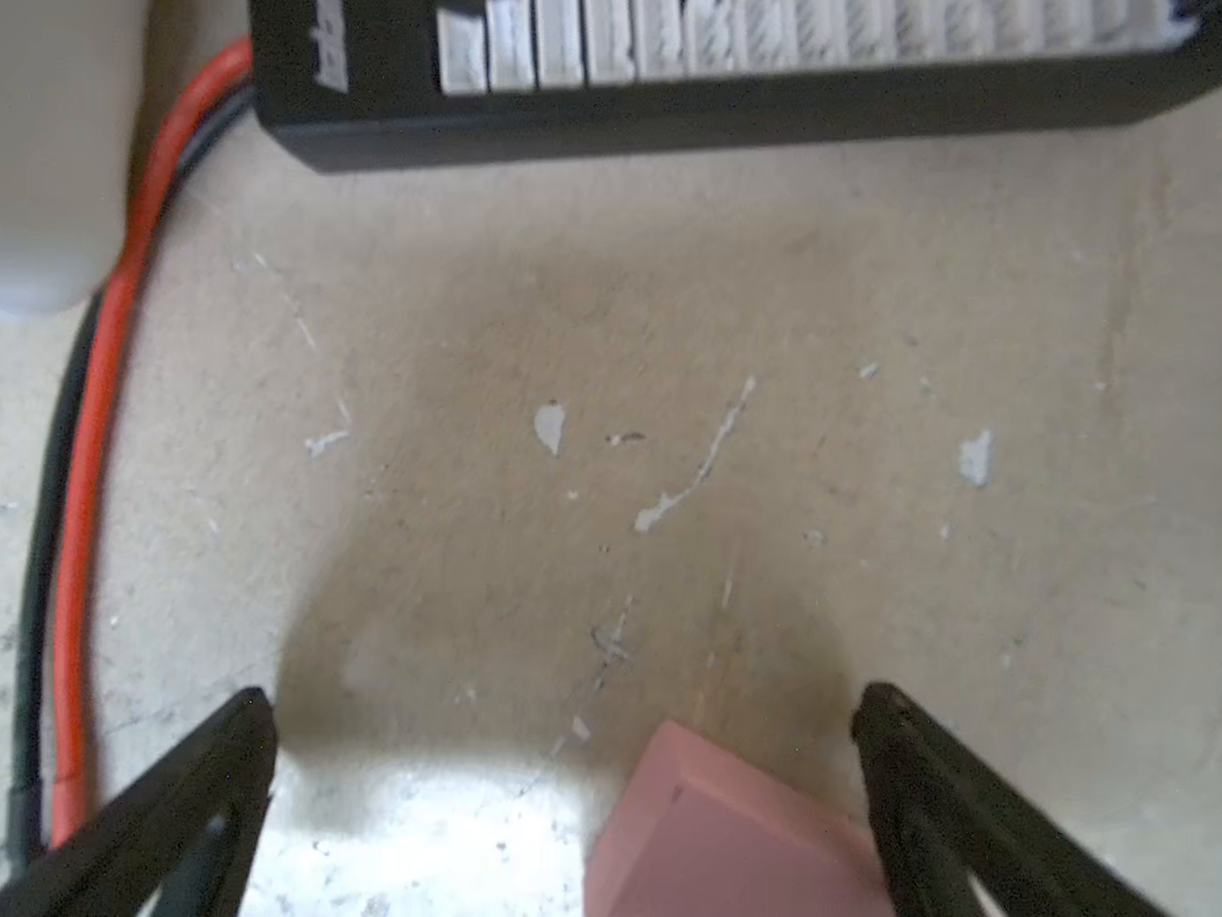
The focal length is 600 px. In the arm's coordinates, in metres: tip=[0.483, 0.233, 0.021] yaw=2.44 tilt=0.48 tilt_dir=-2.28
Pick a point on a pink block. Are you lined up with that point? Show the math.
Pink block: at (715, 841)
Where the gripper would land: (555, 706)
Gap right in the picture ≈ 0.023 m
Gap up in the picture ≈ -0.012 m
Picture right, in the arm's axes = (cos(yaw), sin(yaw)) = (cos(2.44), sin(2.44)) = (-0.764, 0.645)
Picture up, in the arm's axes = (-sin(yaw), cos(yaw)) = (-0.645, -0.764)
Move = gap right × picture right + gap up × picture up = 0.023 × (-0.764, 0.645) + (-0.012) × (-0.645, -0.764) = (-0.010, 0.024) m
New position = tip + move = (0.483, 0.233) + (-0.010, 0.024) = (0.473, 0.257) m
Distance to move = √((-0.010)² + 0.024²) = 0.026 m
Lined up (within 0.02 m)? 0.026 ≥ 0.02, so no
